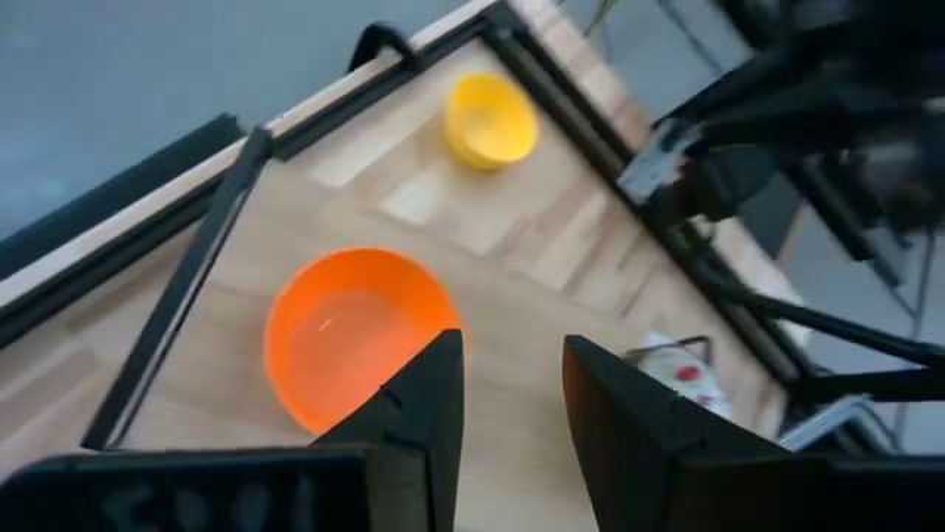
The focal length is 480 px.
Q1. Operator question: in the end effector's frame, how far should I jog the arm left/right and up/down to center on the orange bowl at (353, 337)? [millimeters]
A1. Move 93 mm to the left and 95 mm down.

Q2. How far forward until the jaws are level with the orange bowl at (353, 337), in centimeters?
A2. Estimated 18.8 cm.

